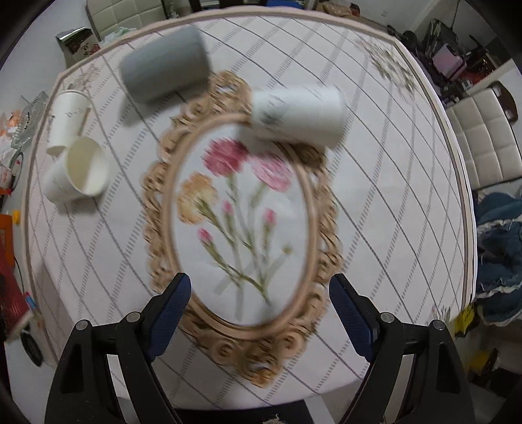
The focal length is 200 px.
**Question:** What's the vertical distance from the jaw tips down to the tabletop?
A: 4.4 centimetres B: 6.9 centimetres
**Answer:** B

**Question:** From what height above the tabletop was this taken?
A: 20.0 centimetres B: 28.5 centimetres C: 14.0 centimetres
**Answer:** A

